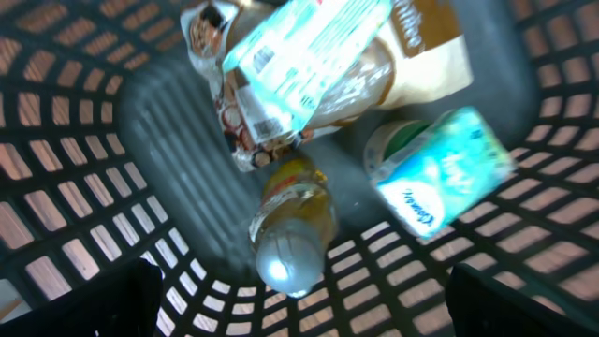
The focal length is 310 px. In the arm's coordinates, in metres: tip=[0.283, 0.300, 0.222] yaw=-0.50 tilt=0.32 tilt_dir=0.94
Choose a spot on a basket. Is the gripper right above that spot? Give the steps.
Basket: at (100, 87)
Where the gripper would land: (294, 227)
Gap right in the image ≈ -0.151 m
Gap up in the image ≈ 0.077 m
Image right, in the arm's axes = (cos(yaw), sin(yaw)) = (cos(-0.50), sin(-0.50)) = (0.878, -0.479)
Image up, in the arm's axes = (-sin(yaw), cos(yaw)) = (0.479, 0.878)
Move = gap right × image right + gap up × image up = -0.151 × (0.878, -0.479) + 0.077 × (0.479, 0.878) = (-0.096, 0.140) m
Target = tip + move = (0.283, 0.300) + (-0.096, 0.140) = (0.187, 0.440) m
Distance to move = √((-0.096)² + 0.140²) = 0.170 m
Lined up (within 0.02 m)? 0.170 ≥ 0.02, so no
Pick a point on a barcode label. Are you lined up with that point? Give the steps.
Barcode label: at (265, 54)
Where the gripper would land: (294, 227)
Gap right in the image ≈ -0.019 m
Gap up in the image ≈ 0.097 m
Image right, in the arm's axes = (cos(yaw), sin(yaw)) = (cos(-0.50), sin(-0.50)) = (0.878, -0.479)
Image up, in the arm's axes = (-sin(yaw), cos(yaw)) = (0.479, 0.878)
Move = gap right × image right + gap up × image up = -0.019 × (0.878, -0.479) + 0.097 × (0.479, 0.878) = (0.030, 0.094) m
Target = tip + move = (0.283, 0.300) + (0.030, 0.094) = (0.313, 0.394) m
Distance to move = √(0.030² + 0.094²) = 0.099 m
Lined up (within 0.02 m)? 0.099 ≥ 0.02, so no
